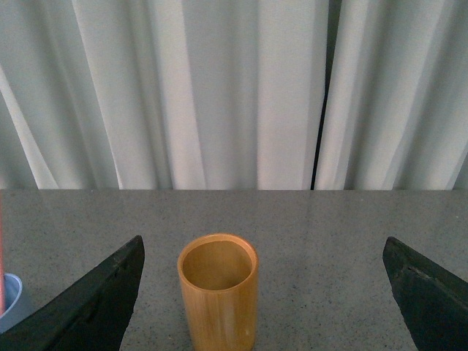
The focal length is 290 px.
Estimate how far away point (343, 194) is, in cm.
65.6
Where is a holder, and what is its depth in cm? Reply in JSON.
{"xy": [218, 292], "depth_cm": 26.3}
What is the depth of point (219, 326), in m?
0.29
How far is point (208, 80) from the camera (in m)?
0.54
